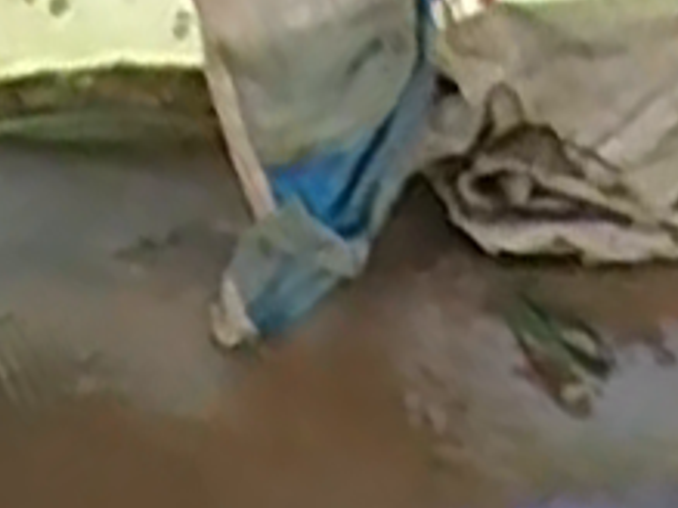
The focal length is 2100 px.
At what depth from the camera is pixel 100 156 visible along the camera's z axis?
57.29 inches

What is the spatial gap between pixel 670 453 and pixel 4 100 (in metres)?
0.49

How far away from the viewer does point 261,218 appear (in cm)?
125.6

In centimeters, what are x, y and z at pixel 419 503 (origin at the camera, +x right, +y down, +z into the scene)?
(4.4, 13.8, 116.3)

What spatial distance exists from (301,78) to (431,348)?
204 millimetres

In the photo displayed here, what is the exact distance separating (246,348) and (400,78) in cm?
18.7

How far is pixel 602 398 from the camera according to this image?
122.4 centimetres

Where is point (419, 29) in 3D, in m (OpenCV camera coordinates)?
(0.046, -0.127, 1.191)

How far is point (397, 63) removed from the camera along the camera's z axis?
1227mm

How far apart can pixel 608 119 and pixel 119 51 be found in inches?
12.48

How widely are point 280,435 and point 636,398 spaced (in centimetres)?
21.4

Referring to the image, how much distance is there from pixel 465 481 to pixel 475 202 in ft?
0.79

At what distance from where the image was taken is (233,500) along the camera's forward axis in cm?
129.7

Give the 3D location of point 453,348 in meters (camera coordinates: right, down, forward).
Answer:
(0.071, 0.059, 1.314)

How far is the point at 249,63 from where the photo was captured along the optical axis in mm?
1204

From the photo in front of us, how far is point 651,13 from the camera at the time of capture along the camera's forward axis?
135.0 cm

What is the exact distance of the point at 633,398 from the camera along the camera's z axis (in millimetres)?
1229

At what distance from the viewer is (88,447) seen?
4.142 ft
